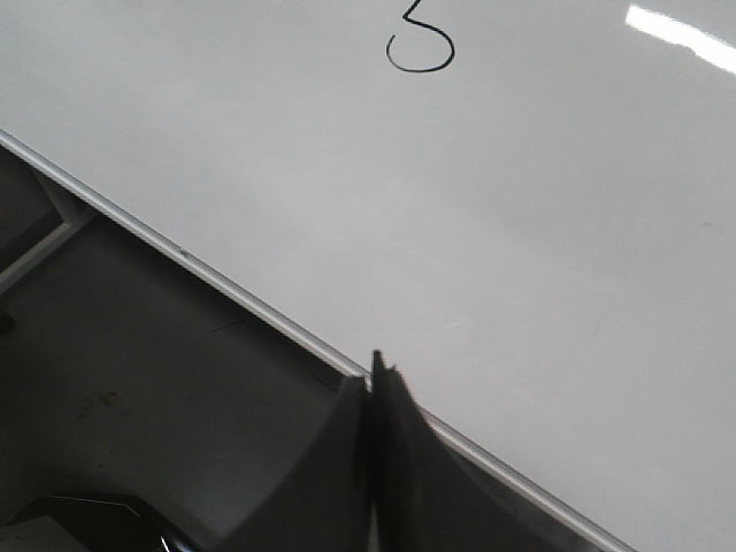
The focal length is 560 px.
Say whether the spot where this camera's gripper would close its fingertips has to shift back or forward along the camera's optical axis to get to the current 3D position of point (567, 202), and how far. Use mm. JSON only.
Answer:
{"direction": "forward", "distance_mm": 270}

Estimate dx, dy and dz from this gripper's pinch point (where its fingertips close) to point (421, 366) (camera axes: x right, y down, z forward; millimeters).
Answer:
(45, 56, 365)

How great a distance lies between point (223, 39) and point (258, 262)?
0.631 ft

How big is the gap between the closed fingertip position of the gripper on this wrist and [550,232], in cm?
31.4

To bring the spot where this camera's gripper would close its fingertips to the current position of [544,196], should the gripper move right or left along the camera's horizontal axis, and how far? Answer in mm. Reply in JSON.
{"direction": "right", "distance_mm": 121}

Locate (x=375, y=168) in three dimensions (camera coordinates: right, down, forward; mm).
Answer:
(9, -74, 442)

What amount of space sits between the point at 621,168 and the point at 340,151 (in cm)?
20.4

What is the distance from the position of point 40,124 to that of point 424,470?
0.643 metres

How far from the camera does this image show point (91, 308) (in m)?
1.272

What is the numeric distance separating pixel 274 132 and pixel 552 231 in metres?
0.237

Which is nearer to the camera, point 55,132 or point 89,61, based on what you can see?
point 89,61

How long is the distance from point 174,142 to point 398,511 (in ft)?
1.668

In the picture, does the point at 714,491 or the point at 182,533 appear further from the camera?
the point at 182,533

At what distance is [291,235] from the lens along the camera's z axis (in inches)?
19.60

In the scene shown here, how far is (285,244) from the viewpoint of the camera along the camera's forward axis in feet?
1.654

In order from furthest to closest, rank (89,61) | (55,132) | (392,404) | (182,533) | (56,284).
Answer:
(56,284), (182,533), (55,132), (89,61), (392,404)

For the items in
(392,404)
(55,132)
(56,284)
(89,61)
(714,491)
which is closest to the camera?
(392,404)

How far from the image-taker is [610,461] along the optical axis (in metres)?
0.435

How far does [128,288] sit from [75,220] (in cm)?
23.9

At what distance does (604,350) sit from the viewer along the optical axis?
1.339 ft

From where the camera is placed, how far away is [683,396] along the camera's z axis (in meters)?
0.394

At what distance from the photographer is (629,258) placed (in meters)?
0.381

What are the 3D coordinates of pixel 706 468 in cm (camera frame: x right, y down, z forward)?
(24.2, 14.6, 40.4)

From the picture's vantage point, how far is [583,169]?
1.234ft

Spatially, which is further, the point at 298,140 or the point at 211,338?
the point at 211,338

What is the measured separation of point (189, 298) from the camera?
129.4 centimetres

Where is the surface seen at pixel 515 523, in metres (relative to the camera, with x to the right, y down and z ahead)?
(0.017, 0.030, 0.066)
